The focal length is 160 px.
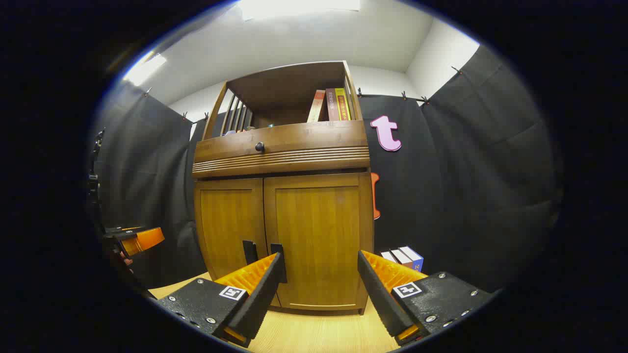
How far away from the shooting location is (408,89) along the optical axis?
136.9 centimetres

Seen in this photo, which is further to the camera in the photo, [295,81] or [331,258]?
[295,81]

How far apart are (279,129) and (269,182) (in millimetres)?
185

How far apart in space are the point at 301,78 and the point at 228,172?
2.090 ft

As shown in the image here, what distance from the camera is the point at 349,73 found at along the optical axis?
0.517m

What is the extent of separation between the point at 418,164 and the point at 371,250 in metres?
0.830

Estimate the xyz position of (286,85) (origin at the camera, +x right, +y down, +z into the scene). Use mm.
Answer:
(-154, -585, 699)

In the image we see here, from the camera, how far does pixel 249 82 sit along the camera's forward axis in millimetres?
626

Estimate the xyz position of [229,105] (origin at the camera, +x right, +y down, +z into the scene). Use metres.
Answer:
(-0.477, -0.478, 0.689)

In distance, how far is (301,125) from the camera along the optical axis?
1.453 feet

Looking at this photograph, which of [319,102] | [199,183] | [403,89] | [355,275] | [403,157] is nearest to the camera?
[355,275]

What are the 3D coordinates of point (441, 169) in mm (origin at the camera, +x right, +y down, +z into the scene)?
(898, -85, 845)

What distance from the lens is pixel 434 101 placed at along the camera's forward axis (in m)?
0.868

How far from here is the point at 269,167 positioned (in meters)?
0.428

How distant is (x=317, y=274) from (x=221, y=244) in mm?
332

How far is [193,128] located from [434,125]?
88.38 inches

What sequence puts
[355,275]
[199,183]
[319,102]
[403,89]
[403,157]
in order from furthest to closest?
[403,89]
[403,157]
[319,102]
[199,183]
[355,275]

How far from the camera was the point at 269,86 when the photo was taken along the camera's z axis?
693 mm

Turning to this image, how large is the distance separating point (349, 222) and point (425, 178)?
823 millimetres

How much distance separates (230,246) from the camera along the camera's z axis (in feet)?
1.380

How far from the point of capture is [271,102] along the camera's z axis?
85.4 centimetres

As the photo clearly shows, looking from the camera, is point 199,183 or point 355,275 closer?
point 355,275

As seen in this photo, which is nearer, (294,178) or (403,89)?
(294,178)
